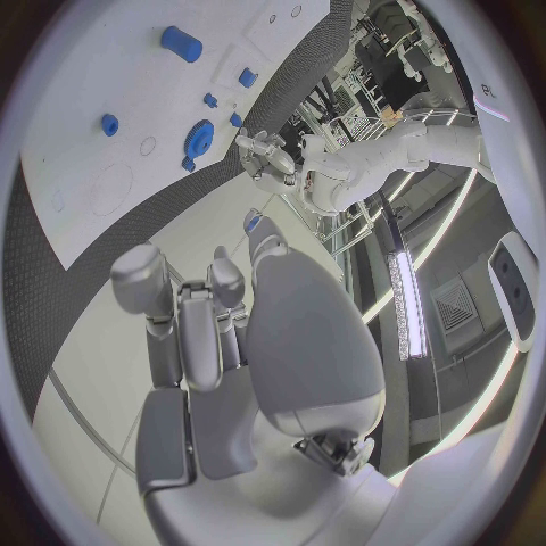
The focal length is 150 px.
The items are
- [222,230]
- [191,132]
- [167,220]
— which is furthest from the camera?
[222,230]

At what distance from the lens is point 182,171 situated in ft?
0.821

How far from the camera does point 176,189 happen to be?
28.7 cm

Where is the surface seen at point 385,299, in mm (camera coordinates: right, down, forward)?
(1206, 222, 1322)

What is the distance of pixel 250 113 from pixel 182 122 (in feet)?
0.713

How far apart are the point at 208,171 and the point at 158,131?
24.5cm

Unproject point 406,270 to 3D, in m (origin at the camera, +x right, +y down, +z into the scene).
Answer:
(0.587, -0.010, 0.500)

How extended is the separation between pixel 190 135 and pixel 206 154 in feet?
0.337

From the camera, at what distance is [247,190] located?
1237 millimetres

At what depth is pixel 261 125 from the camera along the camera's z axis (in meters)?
0.408

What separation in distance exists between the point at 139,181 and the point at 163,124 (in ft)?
0.247

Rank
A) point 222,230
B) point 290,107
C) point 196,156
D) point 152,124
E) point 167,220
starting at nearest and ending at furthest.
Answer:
point 152,124 < point 196,156 < point 167,220 < point 290,107 < point 222,230

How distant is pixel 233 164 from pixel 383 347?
2600mm

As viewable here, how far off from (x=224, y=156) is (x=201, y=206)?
688 mm

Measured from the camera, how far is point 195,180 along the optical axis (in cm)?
33.5

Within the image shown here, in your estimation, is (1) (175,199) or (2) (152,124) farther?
(1) (175,199)

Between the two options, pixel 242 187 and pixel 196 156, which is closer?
pixel 196 156

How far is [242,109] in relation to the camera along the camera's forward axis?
25.8 centimetres

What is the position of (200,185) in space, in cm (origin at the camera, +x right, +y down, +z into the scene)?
(-19.2, -19.8, 38.8)

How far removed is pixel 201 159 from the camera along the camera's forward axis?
28.5 centimetres

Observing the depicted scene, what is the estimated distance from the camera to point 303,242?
4.383 ft

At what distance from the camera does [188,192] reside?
34.8 cm

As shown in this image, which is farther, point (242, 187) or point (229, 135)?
point (242, 187)
